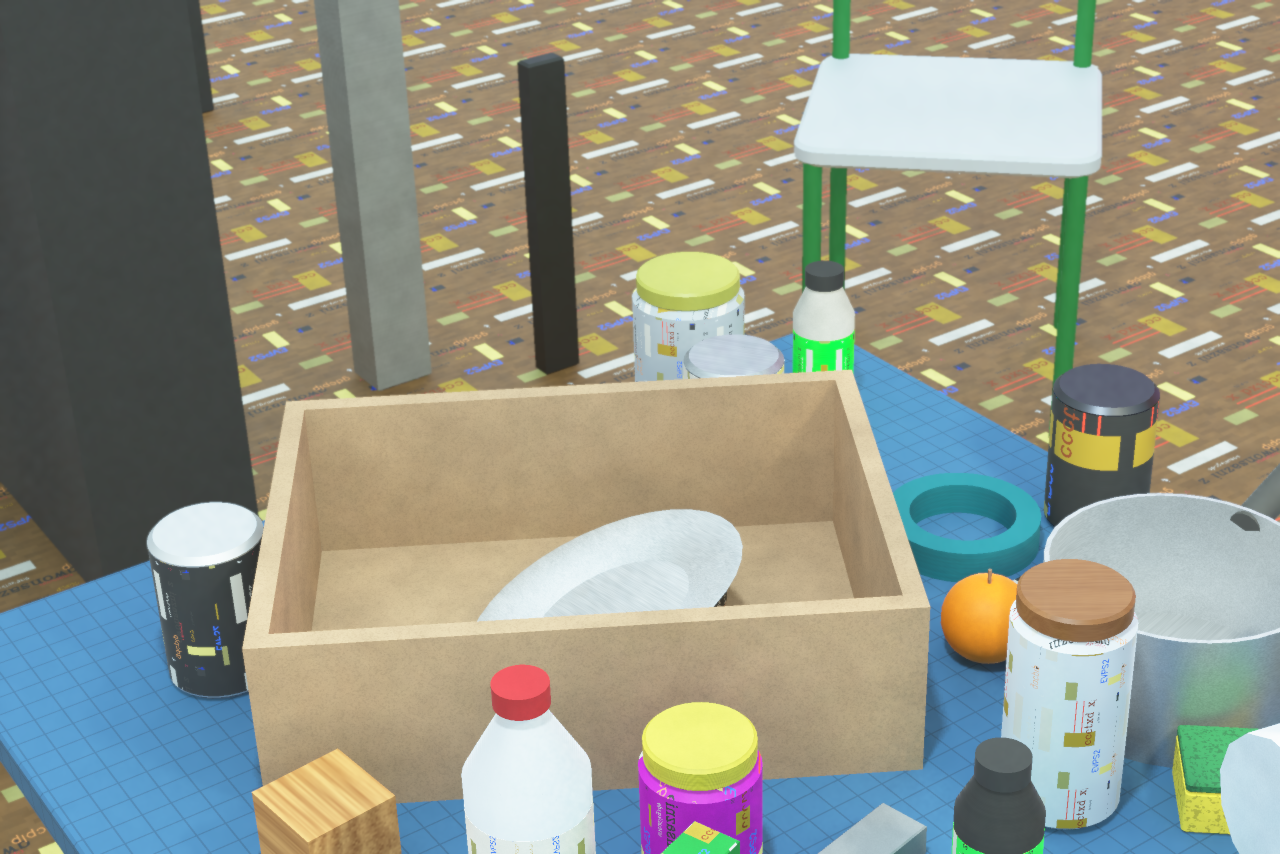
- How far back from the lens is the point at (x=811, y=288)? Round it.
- Roughly 1.6 m
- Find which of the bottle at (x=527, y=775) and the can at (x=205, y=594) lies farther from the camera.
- The can
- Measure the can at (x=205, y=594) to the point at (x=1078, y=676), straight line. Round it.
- Roughly 0.5 m
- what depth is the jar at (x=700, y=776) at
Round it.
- Roughly 1.1 m
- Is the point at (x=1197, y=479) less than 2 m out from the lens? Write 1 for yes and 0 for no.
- 0
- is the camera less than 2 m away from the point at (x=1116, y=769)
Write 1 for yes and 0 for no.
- 1
